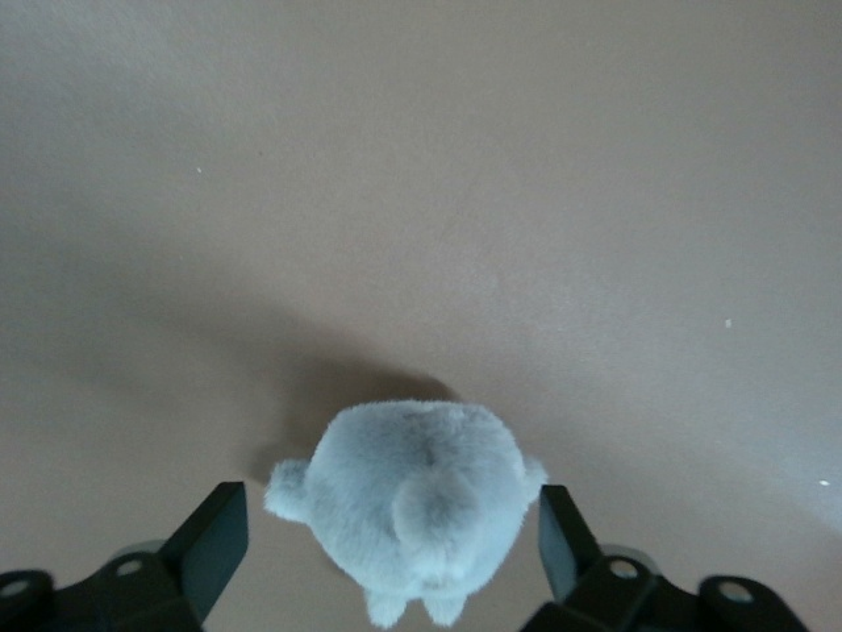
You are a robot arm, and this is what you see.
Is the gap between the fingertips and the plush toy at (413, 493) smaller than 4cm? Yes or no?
yes

